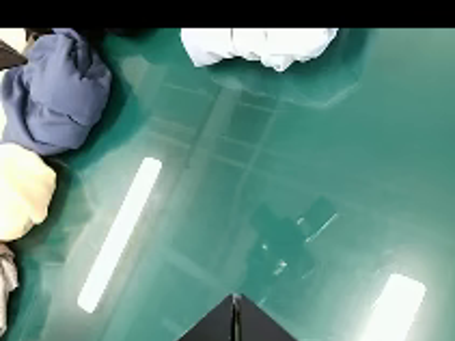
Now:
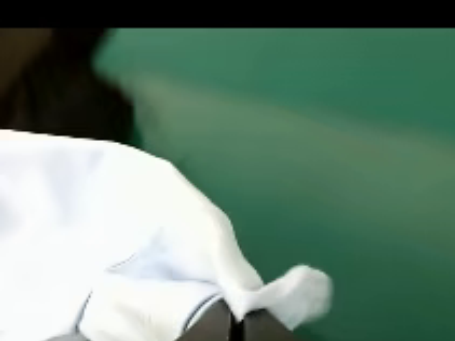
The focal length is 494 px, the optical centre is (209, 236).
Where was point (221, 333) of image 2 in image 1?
on the gripper
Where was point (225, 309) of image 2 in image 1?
on the gripper
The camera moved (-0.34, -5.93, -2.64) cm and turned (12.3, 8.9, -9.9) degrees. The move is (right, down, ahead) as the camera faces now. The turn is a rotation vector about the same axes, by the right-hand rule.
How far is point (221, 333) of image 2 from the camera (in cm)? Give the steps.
Match in image 1: it moves with the camera, so can't triangulate
Depth ≈ 13.8 cm
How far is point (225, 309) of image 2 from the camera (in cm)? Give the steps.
Match in image 1: it moves with the camera, so can't triangulate
Depth ≈ 15.7 cm
